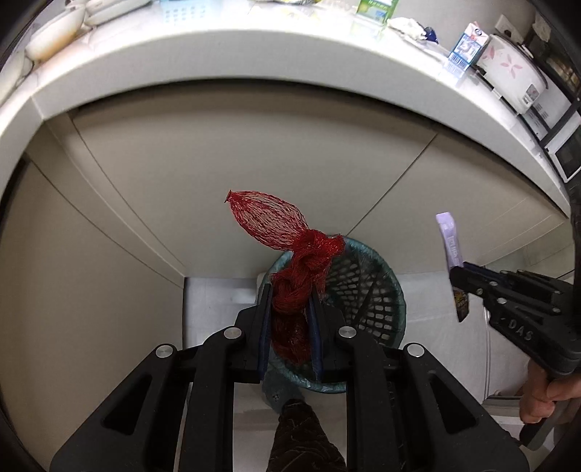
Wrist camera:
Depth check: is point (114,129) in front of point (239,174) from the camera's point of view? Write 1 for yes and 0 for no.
1
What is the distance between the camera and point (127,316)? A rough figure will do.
about 334 millimeters
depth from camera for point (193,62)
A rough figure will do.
about 102 millimeters
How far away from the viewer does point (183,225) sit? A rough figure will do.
about 361 millimeters
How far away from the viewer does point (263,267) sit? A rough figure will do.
about 614 millimeters
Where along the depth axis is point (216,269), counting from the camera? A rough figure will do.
about 634 millimeters
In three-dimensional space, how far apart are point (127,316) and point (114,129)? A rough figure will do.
about 349 millimeters
